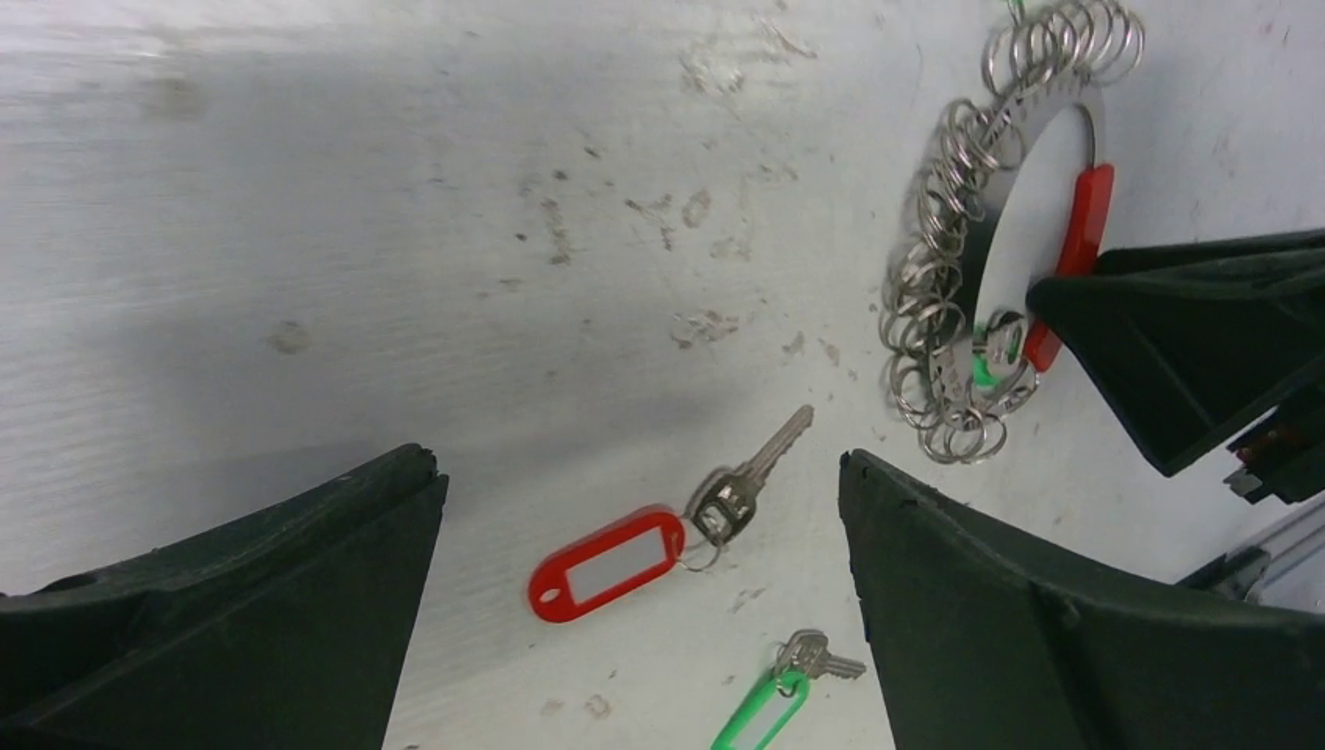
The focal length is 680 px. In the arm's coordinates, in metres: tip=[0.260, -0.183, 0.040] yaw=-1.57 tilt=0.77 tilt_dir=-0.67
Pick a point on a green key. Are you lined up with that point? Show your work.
Green key: pixel (780, 694)
Where the gripper would land if lowered straight down: (576, 415)
Offset right in the picture ~ 0.074 m
Offset up in the picture ~ -0.122 m
Picture right, in the arm's axes = (cos(yaw), sin(yaw)) = (cos(-1.57), sin(-1.57)) = (0.001, -1.000)
Picture up, in the arm's axes = (-sin(yaw), cos(yaw)) = (1.000, 0.001)
Move = offset right * picture right + offset up * picture up = 0.074 * (0.001, -1.000) + (-0.122) * (1.000, 0.001) = (-0.122, -0.074) m
New position = tip + move = (0.260, -0.183) + (-0.122, -0.074) = (0.138, -0.257) m
Distance to move = sqrt((-0.122)**2 + (-0.074)**2) = 0.143 m
Lined up (within 0.02 m)? 0.143 >= 0.02, so no
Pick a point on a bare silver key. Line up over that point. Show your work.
Bare silver key: pixel (719, 514)
Where the gripper would land if lowered straight down: (576, 415)
Offset right in the picture ~ 0.046 m
Offset up in the picture ~ -0.042 m
Picture right, in the arm's axes = (cos(yaw), sin(yaw)) = (cos(-1.57), sin(-1.57)) = (0.001, -1.000)
Picture up, in the arm's axes = (-sin(yaw), cos(yaw)) = (1.000, 0.001)
Move = offset right * picture right + offset up * picture up = 0.046 * (0.001, -1.000) + (-0.042) * (1.000, 0.001) = (-0.042, -0.046) m
New position = tip + move = (0.260, -0.183) + (-0.042, -0.046) = (0.218, -0.229) m
Distance to move = sqrt((-0.042)**2 + (-0.046)**2) = 0.062 m
Lined up to begin with (within 0.02 m)? 0.062 >= 0.02, so no
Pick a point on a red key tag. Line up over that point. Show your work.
Red key tag: pixel (627, 553)
Where the gripper would land if lowered straight down: (576, 415)
Offset right in the picture ~ 0.014 m
Offset up in the picture ~ -0.045 m
Picture right, in the arm's axes = (cos(yaw), sin(yaw)) = (cos(-1.57), sin(-1.57)) = (0.001, -1.000)
Picture up, in the arm's axes = (-sin(yaw), cos(yaw)) = (1.000, 0.001)
Move = offset right * picture right + offset up * picture up = 0.014 * (0.001, -1.000) + (-0.045) * (1.000, 0.001) = (-0.045, -0.014) m
New position = tip + move = (0.260, -0.183) + (-0.045, -0.014) = (0.215, -0.197) m
Distance to move = sqrt((-0.045)**2 + (-0.014)**2) = 0.047 m
Lined up to begin with (within 0.02 m)? 0.047 >= 0.02, so no
